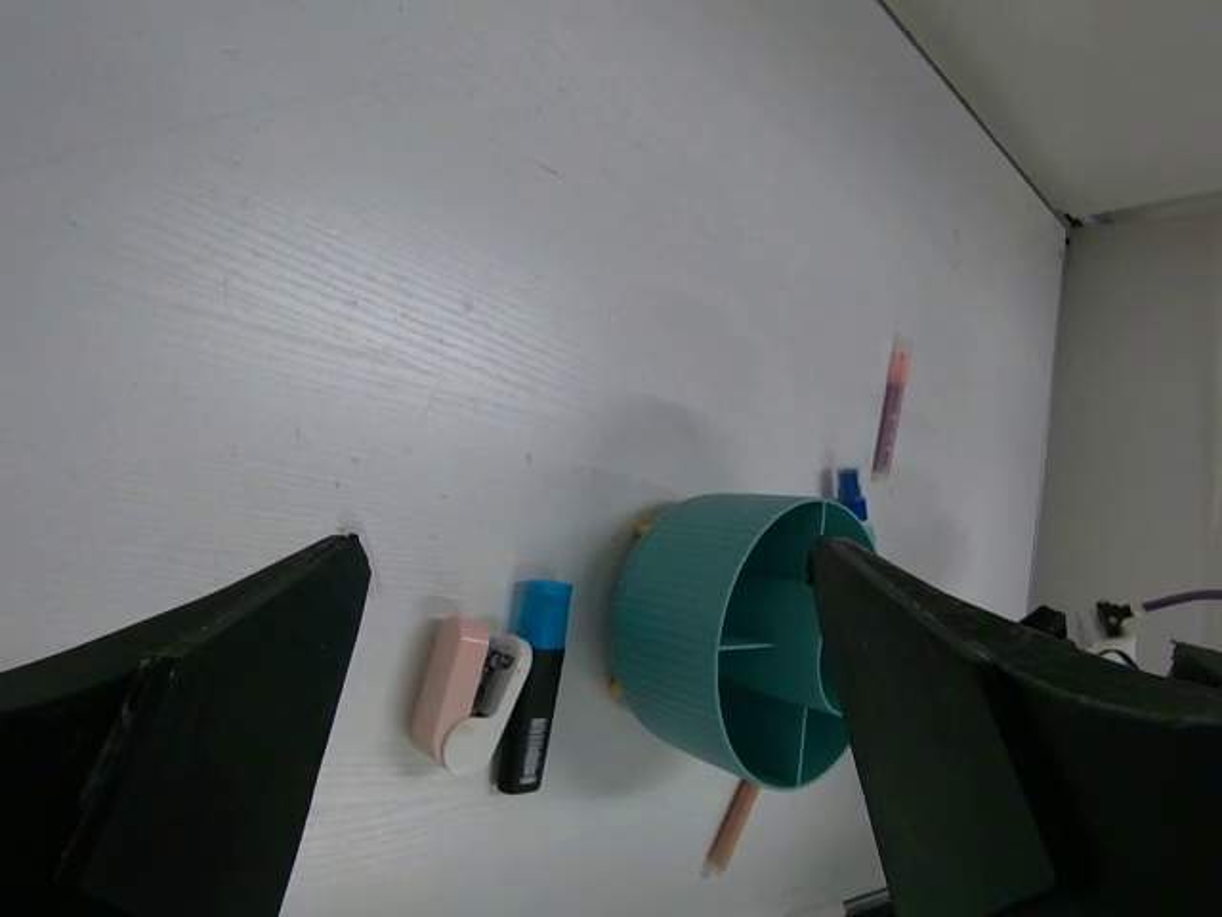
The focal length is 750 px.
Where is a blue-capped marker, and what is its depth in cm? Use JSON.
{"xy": [545, 597], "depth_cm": 37.0}
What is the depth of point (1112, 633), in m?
0.571
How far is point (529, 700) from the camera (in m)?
0.366
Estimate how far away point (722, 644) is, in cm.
34.8
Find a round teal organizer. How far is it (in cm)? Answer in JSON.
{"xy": [760, 696], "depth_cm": 39.7}
